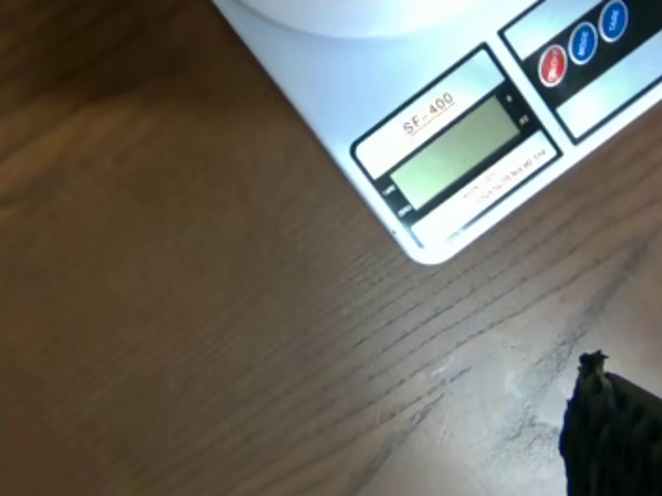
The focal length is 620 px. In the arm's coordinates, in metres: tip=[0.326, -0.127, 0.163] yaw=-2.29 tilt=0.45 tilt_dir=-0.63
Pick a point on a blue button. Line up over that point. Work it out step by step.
Blue button: pixel (613, 14)
Spot straight below the gripper: (297, 266)
Offset right in the picture ~ 0.124 m
Offset up in the picture ~ 0.102 m
Picture right, in the arm's axes = (cos(yaw), sin(yaw)) = (cos(-2.29), sin(-2.29)) = (-0.659, -0.752)
Picture up, in the arm's axes = (-sin(yaw), cos(yaw)) = (0.752, -0.659)
Move = offset right * picture right + offset up * picture up = 0.124 * (-0.659, -0.752) + 0.102 * (0.752, -0.659) = (-0.005, -0.160) m
Goal = tip + move = (0.326, -0.127) + (-0.005, -0.160) = (0.321, -0.287) m
Length of the move = sqrt((-0.005)**2 + (-0.160)**2) = 0.160 m
Lined up before the move (within 0.02 m)? 0.160 >= 0.02, so no
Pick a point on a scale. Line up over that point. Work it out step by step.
Scale: pixel (463, 83)
Spot straight below the gripper: (297, 266)
Offset right in the picture ~ 0.066 m
Offset up in the picture ~ 0.075 m
Picture right, in the arm's axes = (cos(yaw), sin(yaw)) = (cos(-2.29), sin(-2.29)) = (-0.659, -0.752)
Picture up, in the arm's axes = (-sin(yaw), cos(yaw)) = (0.752, -0.659)
Move = offset right * picture right + offset up * picture up = 0.066 * (-0.659, -0.752) + 0.075 * (0.752, -0.659) = (0.013, -0.099) m
Goal = tip + move = (0.326, -0.127) + (0.013, -0.099) = (0.339, -0.226) m
Length of the move = sqrt(0.013**2 + (-0.099)**2) = 0.100 m
Lined up before the move (within 0.02 m)? 0.100 >= 0.02, so no
